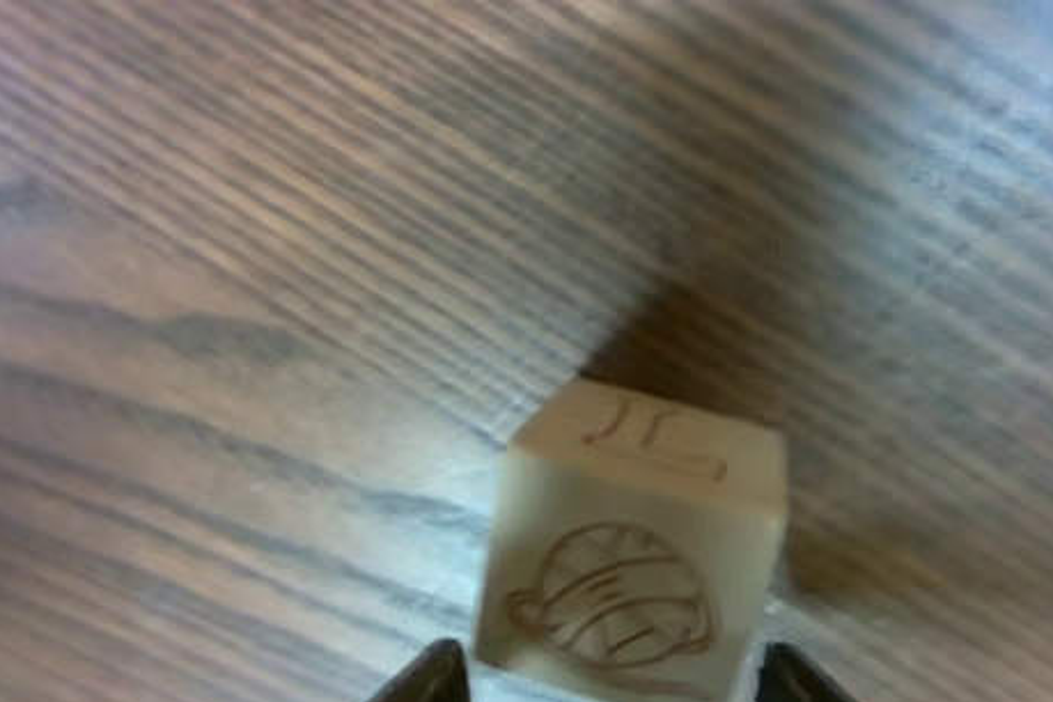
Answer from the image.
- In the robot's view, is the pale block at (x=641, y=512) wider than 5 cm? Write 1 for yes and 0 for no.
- 0
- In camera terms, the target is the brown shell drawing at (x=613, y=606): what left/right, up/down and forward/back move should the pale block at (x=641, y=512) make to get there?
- left 0.3 cm, down 1.1 cm and forward 0.3 cm
